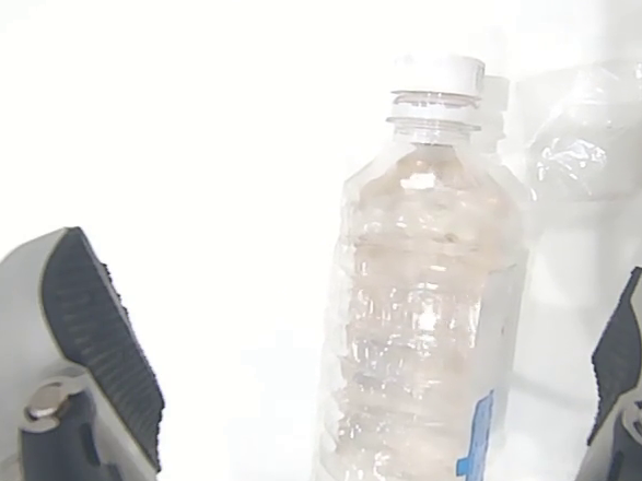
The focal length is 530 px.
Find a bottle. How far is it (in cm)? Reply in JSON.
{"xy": [431, 253], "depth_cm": 19.3}
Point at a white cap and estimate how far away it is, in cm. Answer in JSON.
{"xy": [446, 72], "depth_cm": 17.2}
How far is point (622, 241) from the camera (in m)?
0.193
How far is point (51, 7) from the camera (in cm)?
24.7
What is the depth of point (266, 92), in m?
0.222
